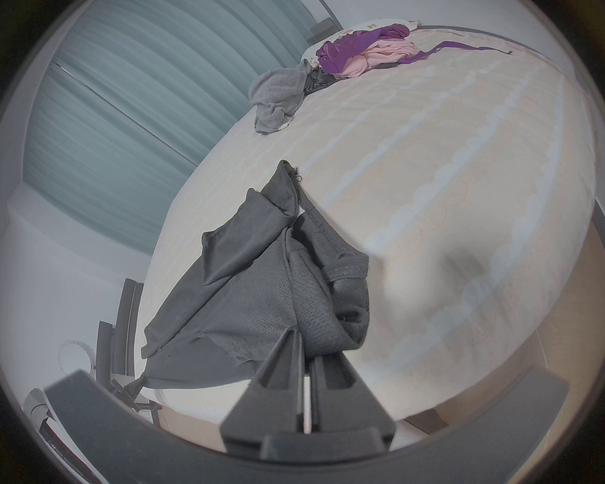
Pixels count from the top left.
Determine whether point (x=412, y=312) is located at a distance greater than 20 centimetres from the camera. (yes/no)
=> No
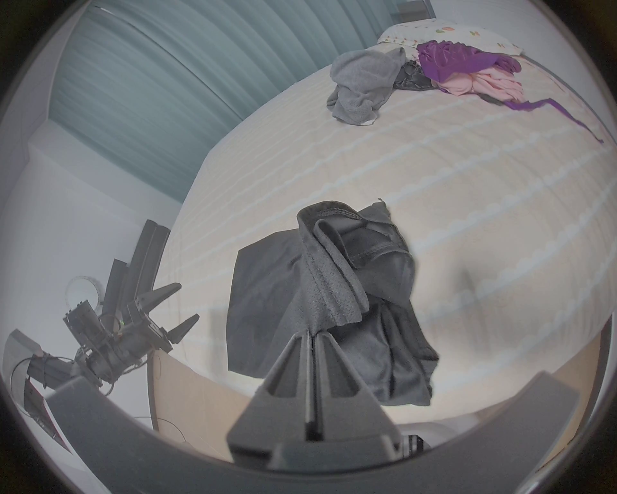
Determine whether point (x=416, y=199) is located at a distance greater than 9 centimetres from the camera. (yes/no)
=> Yes
